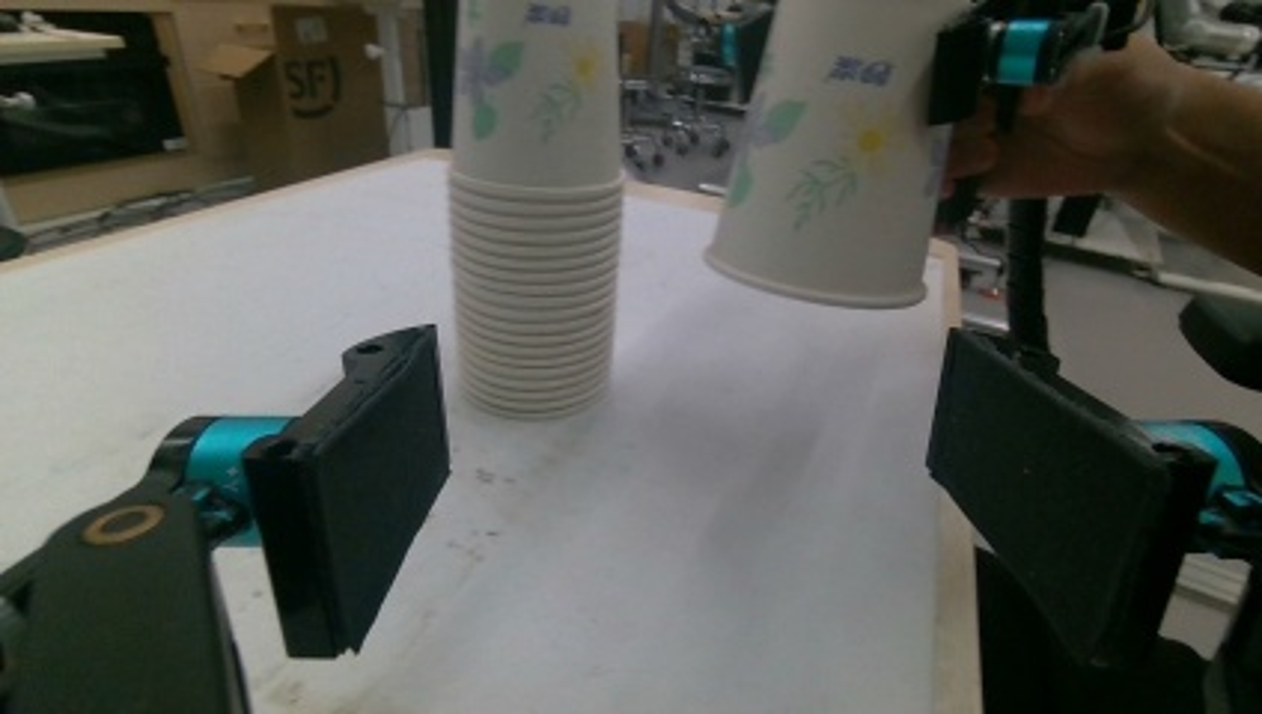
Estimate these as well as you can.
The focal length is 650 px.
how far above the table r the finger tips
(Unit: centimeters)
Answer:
~10.5 cm
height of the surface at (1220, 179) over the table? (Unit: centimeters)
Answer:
~11.7 cm
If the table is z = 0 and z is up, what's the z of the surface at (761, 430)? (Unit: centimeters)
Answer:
~0.0 cm
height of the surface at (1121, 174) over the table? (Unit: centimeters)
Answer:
~11.5 cm
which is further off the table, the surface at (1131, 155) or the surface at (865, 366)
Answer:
The surface at (1131, 155)
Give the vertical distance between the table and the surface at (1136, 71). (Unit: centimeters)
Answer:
~15.4 cm
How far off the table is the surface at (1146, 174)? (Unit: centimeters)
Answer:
~11.6 cm
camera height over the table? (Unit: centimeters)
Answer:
~16.7 cm
